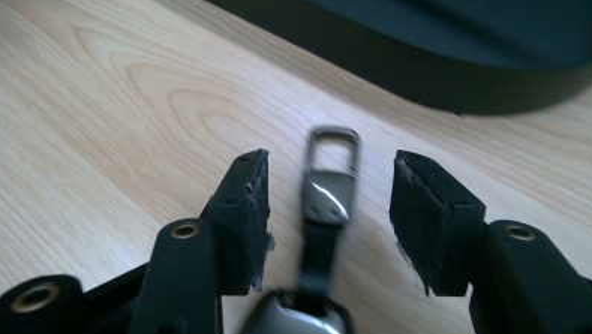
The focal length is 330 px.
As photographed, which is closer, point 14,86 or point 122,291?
point 122,291

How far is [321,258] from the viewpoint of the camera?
0.379 ft

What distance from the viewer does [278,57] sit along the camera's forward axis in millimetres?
158

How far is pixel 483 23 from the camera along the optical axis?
0.519ft

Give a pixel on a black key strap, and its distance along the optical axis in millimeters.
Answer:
(327, 198), 120 millimeters

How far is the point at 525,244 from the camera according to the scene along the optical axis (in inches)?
2.34

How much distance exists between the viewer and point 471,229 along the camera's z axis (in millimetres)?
67

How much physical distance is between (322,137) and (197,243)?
84 mm

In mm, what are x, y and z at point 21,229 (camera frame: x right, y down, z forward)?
(-106, 24, 128)

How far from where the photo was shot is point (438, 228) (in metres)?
0.071

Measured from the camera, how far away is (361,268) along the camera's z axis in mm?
115

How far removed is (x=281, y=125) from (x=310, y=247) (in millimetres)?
54

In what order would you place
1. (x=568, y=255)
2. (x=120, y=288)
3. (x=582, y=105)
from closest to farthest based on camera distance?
(x=120, y=288) < (x=568, y=255) < (x=582, y=105)

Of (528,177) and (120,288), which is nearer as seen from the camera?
(120,288)

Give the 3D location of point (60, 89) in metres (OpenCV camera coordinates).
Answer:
(-0.113, -0.037, 0.158)

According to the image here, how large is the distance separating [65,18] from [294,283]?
0.187m

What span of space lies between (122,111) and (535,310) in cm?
16.1

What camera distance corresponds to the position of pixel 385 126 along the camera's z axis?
13.8cm
